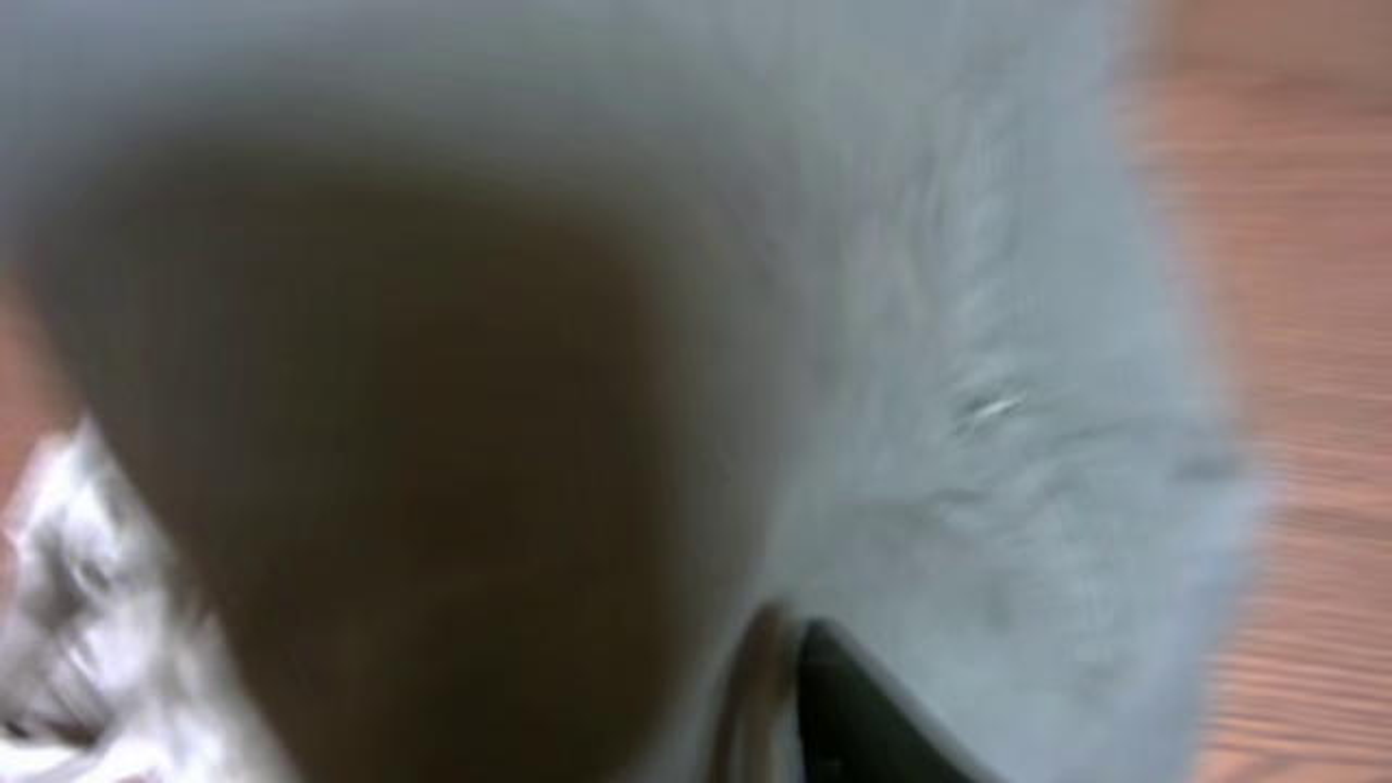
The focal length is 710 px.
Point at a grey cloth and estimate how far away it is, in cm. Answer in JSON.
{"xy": [620, 318], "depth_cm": 27.2}
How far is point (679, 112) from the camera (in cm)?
27.6
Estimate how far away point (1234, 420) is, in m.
0.27
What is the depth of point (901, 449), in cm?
27.0
